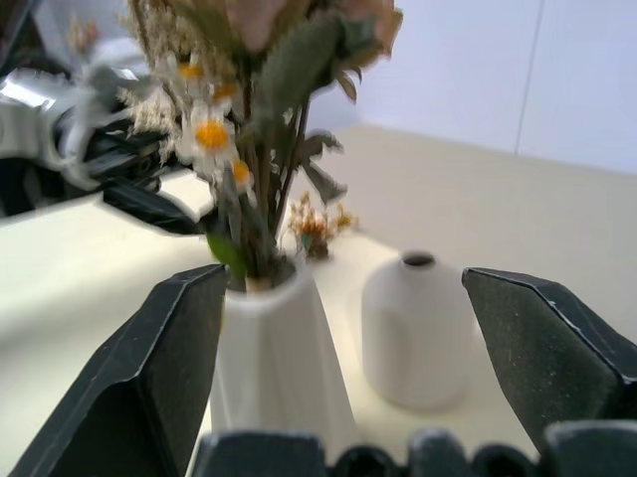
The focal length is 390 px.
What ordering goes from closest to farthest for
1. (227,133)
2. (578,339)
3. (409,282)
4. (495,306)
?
(578,339) → (495,306) → (227,133) → (409,282)

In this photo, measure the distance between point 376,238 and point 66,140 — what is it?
0.324 meters

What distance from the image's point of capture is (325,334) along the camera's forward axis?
179mm

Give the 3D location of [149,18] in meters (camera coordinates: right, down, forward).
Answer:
(-0.054, -0.072, 0.128)

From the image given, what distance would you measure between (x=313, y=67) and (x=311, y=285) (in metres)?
0.086

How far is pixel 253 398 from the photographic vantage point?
16.1 cm

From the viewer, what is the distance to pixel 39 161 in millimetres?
272

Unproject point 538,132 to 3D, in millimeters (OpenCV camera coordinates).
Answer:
(386, -181, 667)

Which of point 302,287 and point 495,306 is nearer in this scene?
point 495,306

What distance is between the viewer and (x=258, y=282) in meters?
0.165

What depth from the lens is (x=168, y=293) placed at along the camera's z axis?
7.3cm

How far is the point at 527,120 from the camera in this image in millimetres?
676

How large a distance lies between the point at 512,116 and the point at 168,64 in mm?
710

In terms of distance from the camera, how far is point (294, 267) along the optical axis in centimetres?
16.5

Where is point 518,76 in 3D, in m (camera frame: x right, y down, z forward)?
(0.350, -0.278, 0.666)

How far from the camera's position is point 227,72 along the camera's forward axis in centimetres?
13.0

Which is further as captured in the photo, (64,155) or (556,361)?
(64,155)

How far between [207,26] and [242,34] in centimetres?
1.2

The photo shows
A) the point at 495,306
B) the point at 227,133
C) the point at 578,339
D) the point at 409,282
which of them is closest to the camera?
the point at 578,339

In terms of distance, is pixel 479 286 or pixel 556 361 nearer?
pixel 556 361

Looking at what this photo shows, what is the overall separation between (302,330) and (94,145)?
0.192 metres

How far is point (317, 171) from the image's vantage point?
181 mm

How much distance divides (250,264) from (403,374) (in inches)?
5.40
